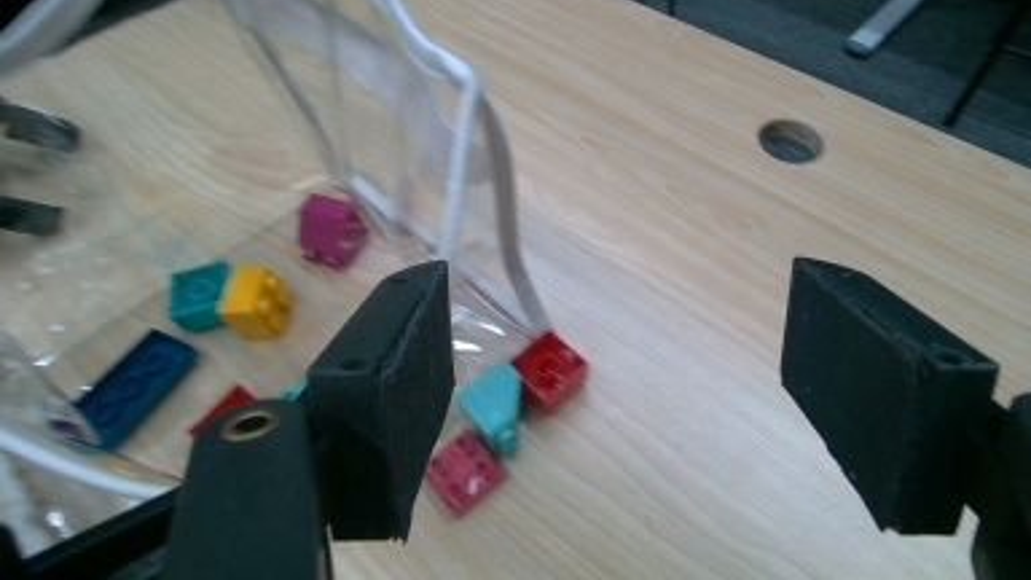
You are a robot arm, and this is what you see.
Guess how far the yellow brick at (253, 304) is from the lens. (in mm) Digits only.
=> 318
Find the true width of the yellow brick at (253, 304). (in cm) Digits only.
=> 3.5
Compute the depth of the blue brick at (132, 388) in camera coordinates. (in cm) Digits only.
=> 31.1
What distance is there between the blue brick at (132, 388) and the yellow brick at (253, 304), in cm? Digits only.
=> 7.6
